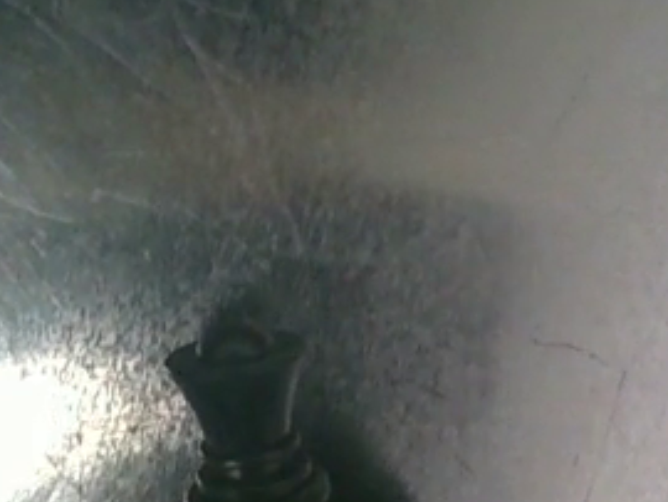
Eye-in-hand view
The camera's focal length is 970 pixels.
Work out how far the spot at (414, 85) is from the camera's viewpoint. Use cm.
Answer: 8.9 cm
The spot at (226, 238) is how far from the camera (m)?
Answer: 0.091 m
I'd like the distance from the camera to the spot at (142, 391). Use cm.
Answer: 9.3 cm
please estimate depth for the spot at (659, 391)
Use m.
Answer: 0.098 m
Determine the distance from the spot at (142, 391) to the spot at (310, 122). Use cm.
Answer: 3.1 cm
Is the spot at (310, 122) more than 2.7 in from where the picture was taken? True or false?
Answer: true
